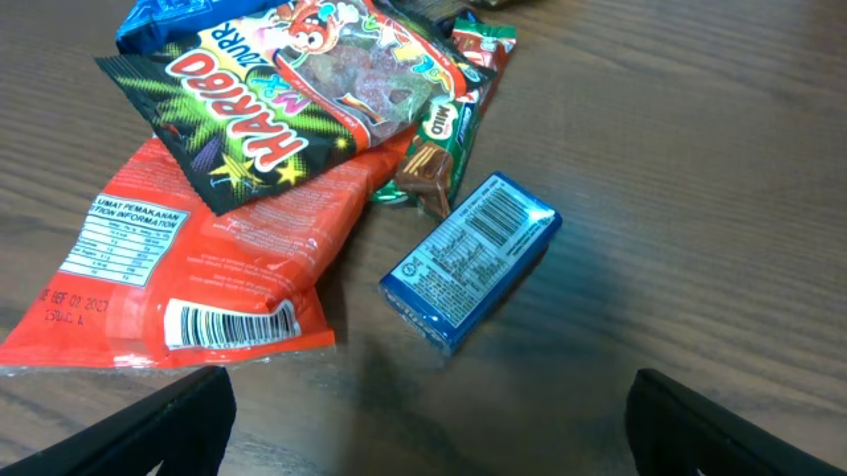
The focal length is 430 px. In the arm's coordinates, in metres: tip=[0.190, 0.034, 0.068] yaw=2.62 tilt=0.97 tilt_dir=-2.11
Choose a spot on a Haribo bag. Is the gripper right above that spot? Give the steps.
Haribo bag: pixel (283, 90)
Where the gripper would land: (417, 427)
Gap right in the picture ≈ -0.066 m
Gap up in the picture ≈ 0.142 m
Picture right, in the arm's axes = (cos(yaw), sin(yaw)) = (cos(2.62), sin(2.62)) = (-0.867, 0.498)
Picture up, in the arm's axes = (-sin(yaw), cos(yaw)) = (-0.498, -0.867)
Move = gap right × picture right + gap up × picture up = -0.066 × (-0.867, 0.498) + 0.142 × (-0.498, -0.867) = (-0.013, -0.156) m
New position = tip + move = (0.190, 0.034) + (-0.013, -0.156) = (0.177, -0.122) m
Distance to move = √((-0.013)² + (-0.156)²) = 0.157 m
Lined up (within 0.02 m)? 0.157 ≥ 0.02, so no
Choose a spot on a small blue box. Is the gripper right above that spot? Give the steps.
Small blue box: pixel (445, 286)
Where the gripper would land: (417, 427)
Gap right in the picture ≈ 0.010 m
Gap up in the picture ≈ 0.049 m
Picture right, in the arm's axes = (cos(yaw), sin(yaw)) = (cos(2.62), sin(2.62)) = (-0.867, 0.498)
Picture up, in the arm's axes = (-sin(yaw), cos(yaw)) = (-0.498, -0.867)
Move = gap right × picture right + gap up × picture up = 0.010 × (-0.867, 0.498) + 0.049 × (-0.498, -0.867) = (-0.033, -0.038) m
New position = tip + move = (0.190, 0.034) + (-0.033, -0.038) = (0.157, -0.004) m
Distance to move = √((-0.033)² + (-0.038)²) = 0.050 m
Lined up (within 0.02 m)? 0.050 ≥ 0.02, so no
